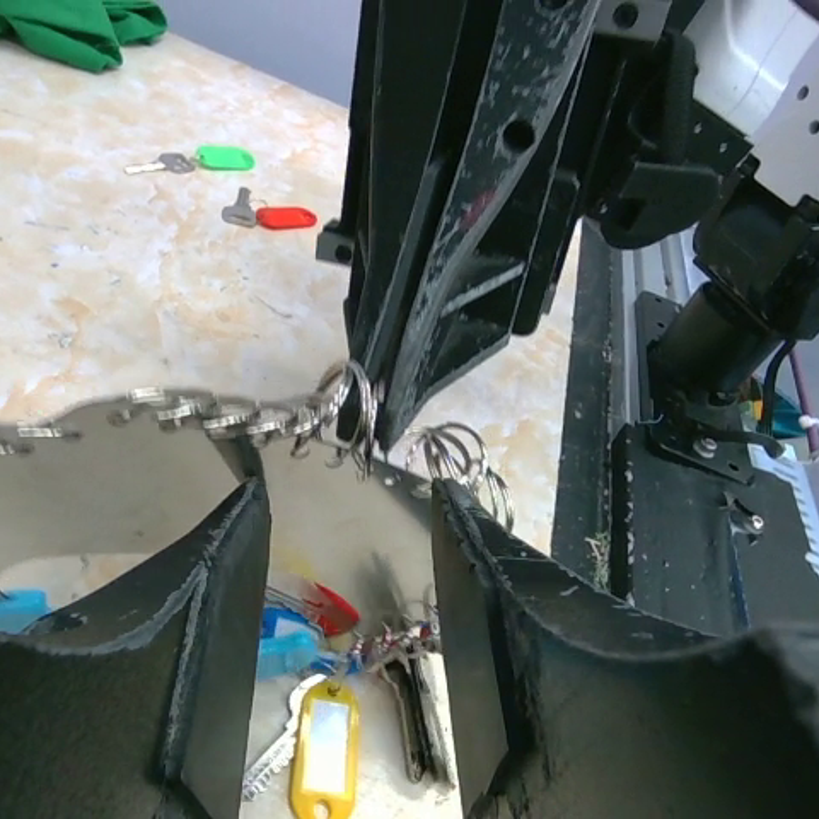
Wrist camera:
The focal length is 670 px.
(1) A curtain is lowered over the photo from its top edge. Which of the yellow tag seen at <328, 737> or the green key seen at <219, 157> gets covered first?
A. the yellow tag
B. the green key
Solution: B
(2) Would an on-camera flash light the red tag seen at <272, 217> more strongly than the yellow tag seen at <328, 737>?
A. yes
B. no
Solution: B
(3) Is `depth(the red tag seen at <272, 217>) - depth(the yellow tag seen at <328, 737>)` negative or positive?
A. positive
B. negative
Solution: A
